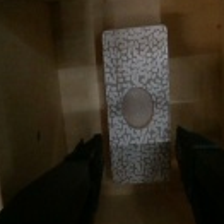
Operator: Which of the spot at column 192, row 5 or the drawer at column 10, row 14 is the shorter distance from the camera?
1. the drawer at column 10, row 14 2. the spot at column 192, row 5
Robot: 1.
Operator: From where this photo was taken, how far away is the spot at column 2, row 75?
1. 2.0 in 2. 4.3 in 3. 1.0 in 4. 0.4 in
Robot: 2.
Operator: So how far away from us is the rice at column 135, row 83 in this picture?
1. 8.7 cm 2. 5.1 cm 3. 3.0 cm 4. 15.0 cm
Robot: 4.
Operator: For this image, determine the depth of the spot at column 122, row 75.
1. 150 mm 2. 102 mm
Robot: 1.
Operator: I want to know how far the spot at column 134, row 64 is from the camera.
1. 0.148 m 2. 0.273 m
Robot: 1.
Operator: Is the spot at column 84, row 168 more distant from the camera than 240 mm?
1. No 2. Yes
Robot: 1.
